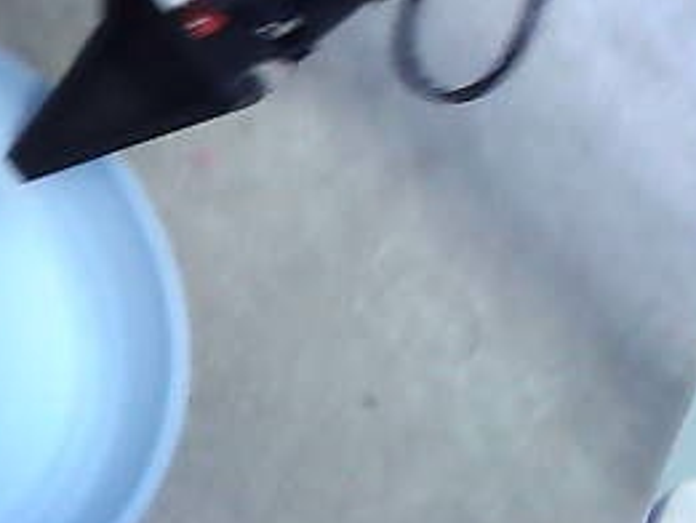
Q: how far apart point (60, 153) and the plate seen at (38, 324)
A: About 0.067 m
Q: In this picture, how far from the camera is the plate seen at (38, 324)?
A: About 0.433 m
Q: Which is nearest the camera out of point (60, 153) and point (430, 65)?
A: Point (60, 153)
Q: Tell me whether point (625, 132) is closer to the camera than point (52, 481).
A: Nope
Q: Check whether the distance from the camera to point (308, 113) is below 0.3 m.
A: Nope
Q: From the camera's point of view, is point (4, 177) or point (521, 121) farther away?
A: Point (521, 121)
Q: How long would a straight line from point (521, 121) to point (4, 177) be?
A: About 0.328 m
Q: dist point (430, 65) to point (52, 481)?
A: About 0.357 m
